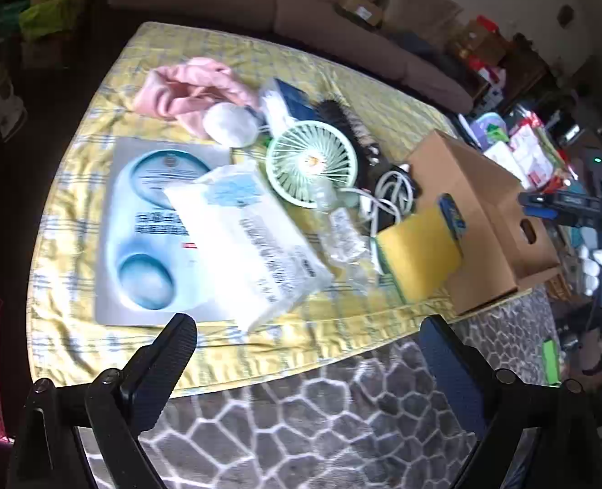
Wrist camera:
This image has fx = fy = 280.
is the surface at (272, 131) behind the surface at (78, 338) depth-wise
Write 1 for yes and 0 for no.
1

Need to know the nearer one: the surface at (324, 117) or the surface at (191, 281).
the surface at (191, 281)

What's the distance from my viewpoint to the surface at (475, 278)?
27.3 cm

